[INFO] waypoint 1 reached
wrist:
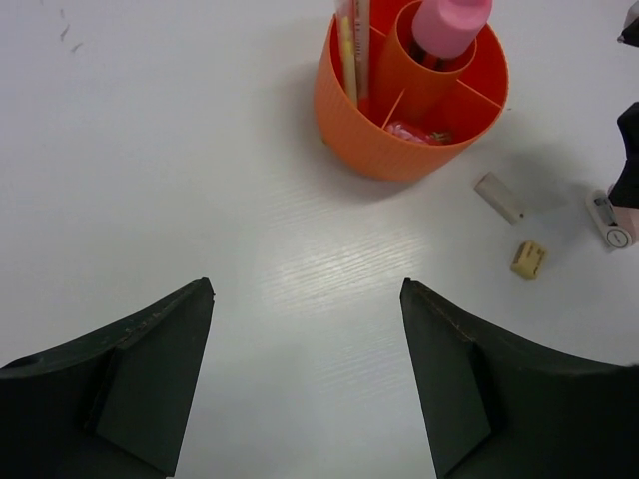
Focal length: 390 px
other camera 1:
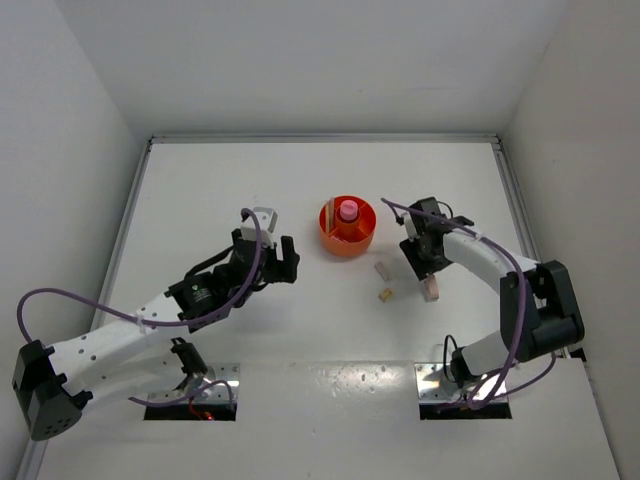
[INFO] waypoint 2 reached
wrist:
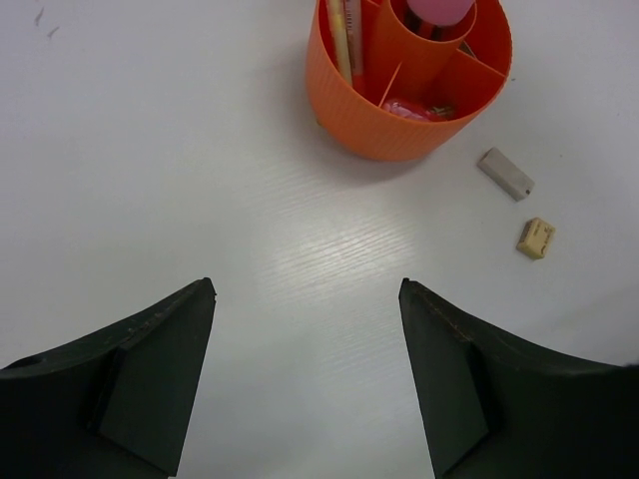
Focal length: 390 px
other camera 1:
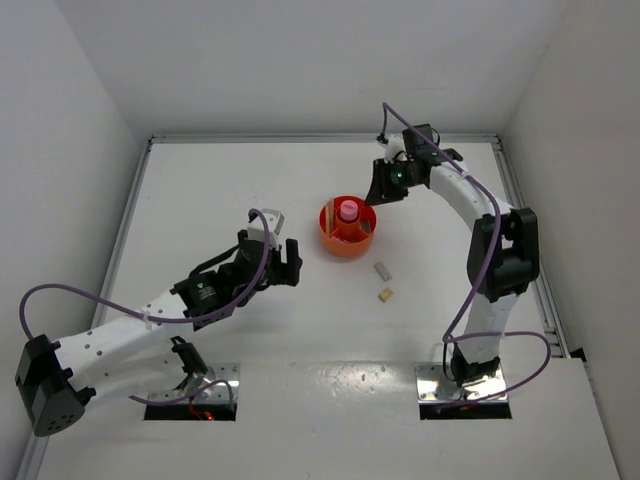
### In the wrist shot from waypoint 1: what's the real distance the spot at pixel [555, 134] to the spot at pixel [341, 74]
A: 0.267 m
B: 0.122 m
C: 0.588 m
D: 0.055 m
A

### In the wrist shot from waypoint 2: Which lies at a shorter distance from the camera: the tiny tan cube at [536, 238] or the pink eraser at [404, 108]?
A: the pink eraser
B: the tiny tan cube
A

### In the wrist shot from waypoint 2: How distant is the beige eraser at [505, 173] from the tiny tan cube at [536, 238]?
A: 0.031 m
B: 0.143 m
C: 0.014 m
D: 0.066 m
D

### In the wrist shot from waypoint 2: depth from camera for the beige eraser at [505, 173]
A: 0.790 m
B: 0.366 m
B

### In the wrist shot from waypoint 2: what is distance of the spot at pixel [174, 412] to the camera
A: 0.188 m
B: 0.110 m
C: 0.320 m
B

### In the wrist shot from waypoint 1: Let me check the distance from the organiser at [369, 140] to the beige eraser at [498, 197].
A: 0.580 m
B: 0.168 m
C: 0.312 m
B

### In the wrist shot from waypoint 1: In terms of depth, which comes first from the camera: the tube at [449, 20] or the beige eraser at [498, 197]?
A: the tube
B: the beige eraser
A

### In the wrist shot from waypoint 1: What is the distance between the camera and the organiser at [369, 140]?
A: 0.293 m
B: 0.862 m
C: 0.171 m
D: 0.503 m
A

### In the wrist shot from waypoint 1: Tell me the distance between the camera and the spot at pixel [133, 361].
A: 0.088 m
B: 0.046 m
A

